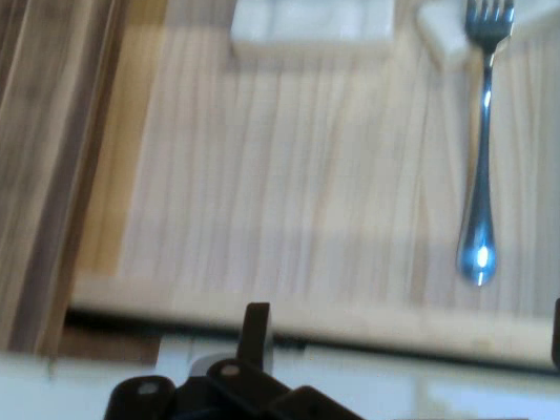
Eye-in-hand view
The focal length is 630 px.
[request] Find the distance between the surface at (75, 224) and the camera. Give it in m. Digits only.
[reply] 0.307
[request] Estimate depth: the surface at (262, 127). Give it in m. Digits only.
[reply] 0.422
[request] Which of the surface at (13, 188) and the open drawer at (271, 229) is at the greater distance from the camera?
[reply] open drawer at (271, 229)
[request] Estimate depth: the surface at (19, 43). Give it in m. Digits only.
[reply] 0.337
